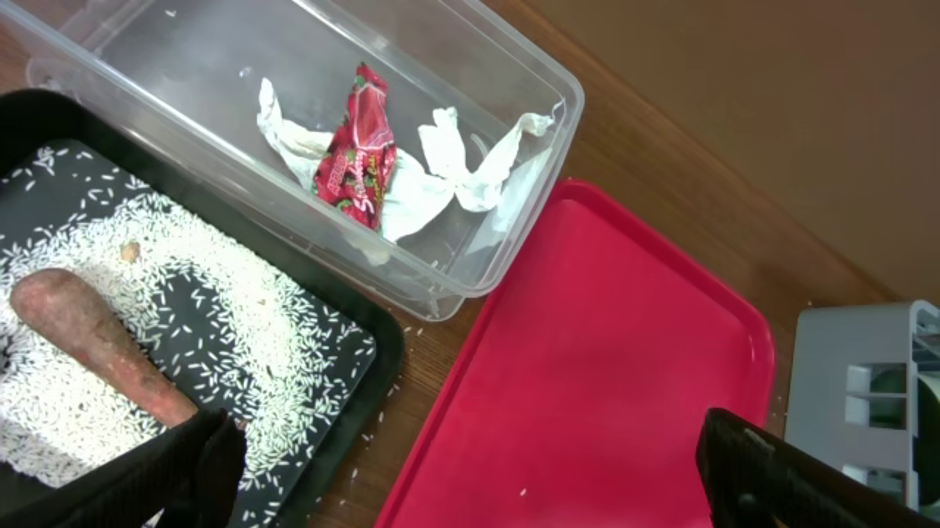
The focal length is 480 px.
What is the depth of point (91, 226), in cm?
29.3
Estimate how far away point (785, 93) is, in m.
0.45
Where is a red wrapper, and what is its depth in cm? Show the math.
Position in the image: (357, 140)
Endpoints: (334, 133), (395, 157)
Span in the image = sqrt((395 - 334)**2 + (157 - 133)**2) = 66 px
True span ~ 4.6 cm
Depth = focal length * true span / span in the image = 480 * 4.6 / 66 = 33.5 cm
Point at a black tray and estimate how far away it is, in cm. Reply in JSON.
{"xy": [367, 345], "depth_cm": 33.9}
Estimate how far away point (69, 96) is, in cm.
29.9
